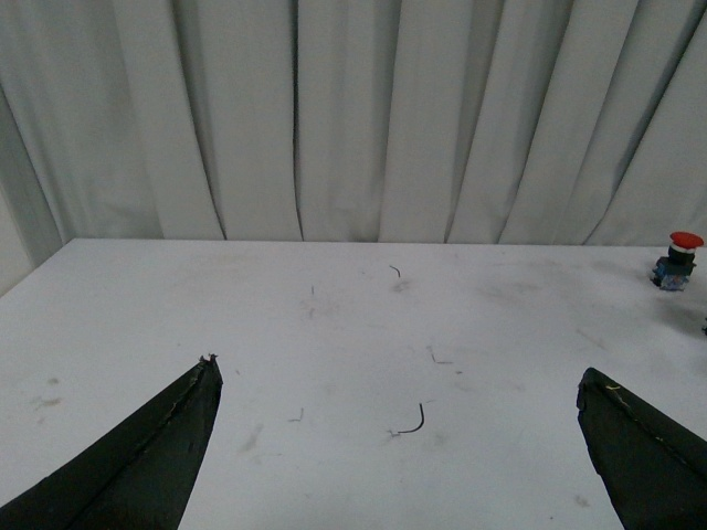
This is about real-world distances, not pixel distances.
The segment joining the point at (231,84) and the point at (399,40) has a length of 0.212 m.
The difference in camera distance, the point at (231,84) minus the point at (408,488), is 0.196 m.
The distance of the point at (274,490) from the point at (126,373) is about 0.213 m.
The distance from the camera to the point at (274,490) is 0.344 m.
The depth of the point at (399,40) is 0.515 m.
